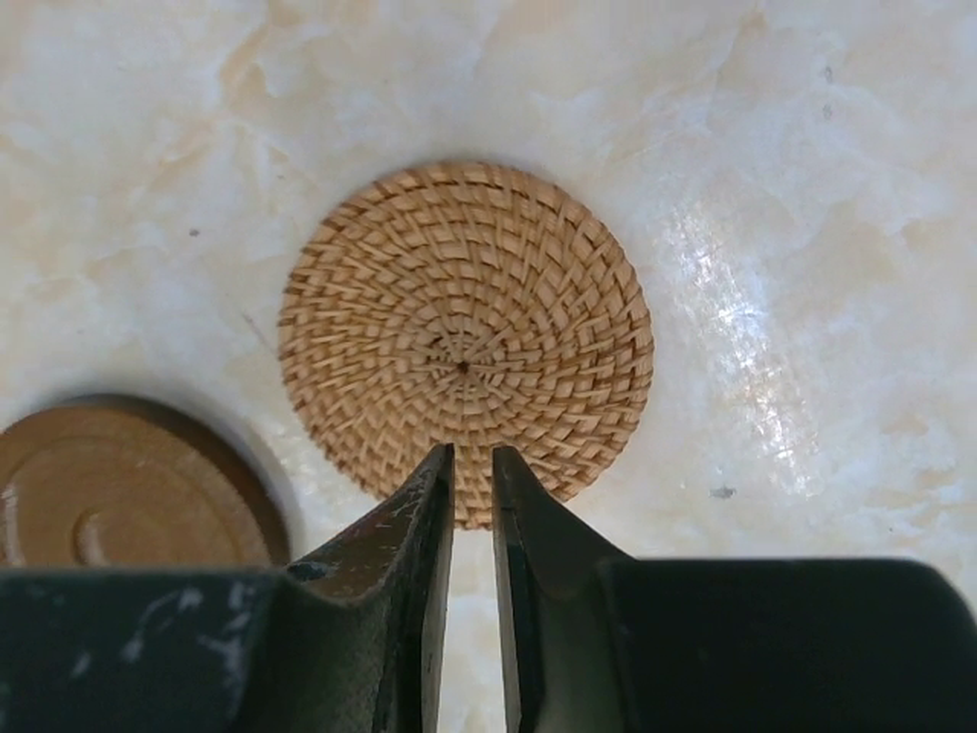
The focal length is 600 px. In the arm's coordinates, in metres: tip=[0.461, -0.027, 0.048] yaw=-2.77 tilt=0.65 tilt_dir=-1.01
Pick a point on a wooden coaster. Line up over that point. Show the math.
Wooden coaster: at (113, 481)
Where the gripper would land: (487, 420)
Gap right in the picture ≈ -0.119 m
Gap up in the picture ≈ -0.025 m
Picture right, in the arm's axes = (cos(yaw), sin(yaw)) = (cos(-2.77), sin(-2.77)) = (-0.932, -0.363)
Picture up, in the arm's axes = (-sin(yaw), cos(yaw)) = (0.363, -0.932)
Move = gap right × picture right + gap up × picture up = -0.119 × (-0.932, -0.363) + (-0.025) × (0.363, -0.932) = (0.102, 0.066) m
Goal = tip + move = (0.461, -0.027) + (0.102, 0.066) = (0.563, 0.039) m
Length of the move = √(0.102² + 0.066²) = 0.121 m
Lined up before the move (within 0.02 m)? 0.121 ≥ 0.02, so no
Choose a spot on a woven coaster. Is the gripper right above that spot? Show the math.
Woven coaster: at (463, 309)
Where the gripper would land: (487, 420)
Gap right in the picture ≈ -0.007 m
Gap up in the picture ≈ 0.032 m
Picture right, in the arm's axes = (cos(yaw), sin(yaw)) = (cos(-2.77), sin(-2.77)) = (-0.932, -0.363)
Picture up, in the arm's axes = (-sin(yaw), cos(yaw)) = (0.363, -0.932)
Move = gap right × picture right + gap up × picture up = -0.007 × (-0.932, -0.363) + 0.032 × (0.363, -0.932) = (0.018, -0.027) m
Goal = tip + move = (0.461, -0.027) + (0.018, -0.027) = (0.479, -0.054) m
Length of the move = √(0.018² + (-0.027)²) = 0.032 m
Lined up (within 0.02 m)? 0.032 ≥ 0.02, so no
